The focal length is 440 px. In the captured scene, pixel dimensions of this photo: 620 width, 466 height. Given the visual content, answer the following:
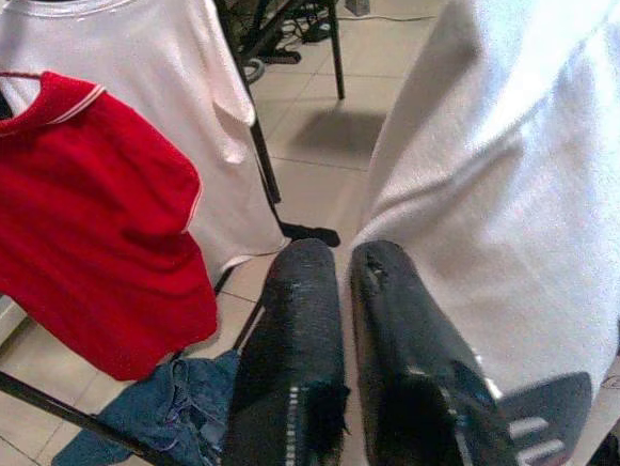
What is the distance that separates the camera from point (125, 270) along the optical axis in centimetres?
73.8

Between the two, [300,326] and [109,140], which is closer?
[300,326]

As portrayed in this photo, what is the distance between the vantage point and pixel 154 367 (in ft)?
3.18

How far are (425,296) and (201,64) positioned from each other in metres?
0.78

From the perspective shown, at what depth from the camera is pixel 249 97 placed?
846 millimetres

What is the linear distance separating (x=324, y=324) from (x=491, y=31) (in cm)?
6.6

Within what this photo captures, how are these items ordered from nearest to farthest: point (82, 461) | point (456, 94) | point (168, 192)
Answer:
point (456, 94) < point (168, 192) < point (82, 461)

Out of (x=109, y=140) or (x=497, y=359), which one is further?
(x=109, y=140)

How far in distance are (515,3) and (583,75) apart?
2.2cm

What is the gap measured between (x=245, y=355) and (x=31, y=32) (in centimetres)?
76.5

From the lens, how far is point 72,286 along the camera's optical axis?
2.340 ft

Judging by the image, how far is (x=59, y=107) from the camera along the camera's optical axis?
1.730 ft

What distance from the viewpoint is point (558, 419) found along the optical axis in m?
0.12

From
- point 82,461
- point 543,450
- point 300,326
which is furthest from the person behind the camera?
point 82,461

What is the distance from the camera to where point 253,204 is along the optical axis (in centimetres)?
102.1

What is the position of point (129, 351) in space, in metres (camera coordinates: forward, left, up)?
(0.886, 0.371, -0.242)

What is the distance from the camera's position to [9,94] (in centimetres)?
66.4

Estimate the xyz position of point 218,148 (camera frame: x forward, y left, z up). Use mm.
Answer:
(879, 187, 173)

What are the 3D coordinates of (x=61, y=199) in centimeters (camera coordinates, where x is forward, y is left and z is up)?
(61.1, 35.6, 4.8)

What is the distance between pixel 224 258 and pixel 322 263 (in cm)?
107.4

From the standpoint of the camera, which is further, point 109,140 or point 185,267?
point 185,267

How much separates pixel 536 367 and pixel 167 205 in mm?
635

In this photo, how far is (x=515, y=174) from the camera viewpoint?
0.10 m
